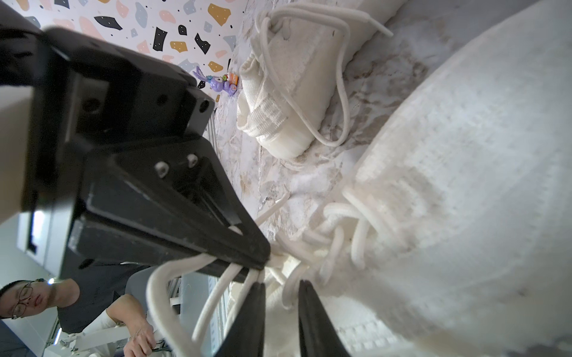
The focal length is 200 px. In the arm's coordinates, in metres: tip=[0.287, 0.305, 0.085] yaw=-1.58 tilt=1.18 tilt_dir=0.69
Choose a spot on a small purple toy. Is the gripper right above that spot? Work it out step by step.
Small purple toy: pixel (218, 83)
Where the gripper would land: (283, 291)
Error right in the picture ≈ -0.283 m
Error up in the picture ≈ 0.334 m
Picture right, in the arm's axes = (cos(yaw), sin(yaw)) = (cos(-1.58), sin(-1.58)) = (-0.009, -1.000)
Picture up, in the arm's axes = (-sin(yaw), cos(yaw)) = (1.000, -0.009)
Move = error right * picture right + error up * picture up = -0.283 * (-0.009, -1.000) + 0.334 * (1.000, -0.009) = (0.337, 0.280) m
New position = tip + move = (0.287, 0.305) + (0.337, 0.280) = (0.624, 0.585) m
Length of the move = sqrt(0.337^2 + 0.280^2) = 0.438 m
Lined up (within 0.02 m)? 0.438 >= 0.02, so no
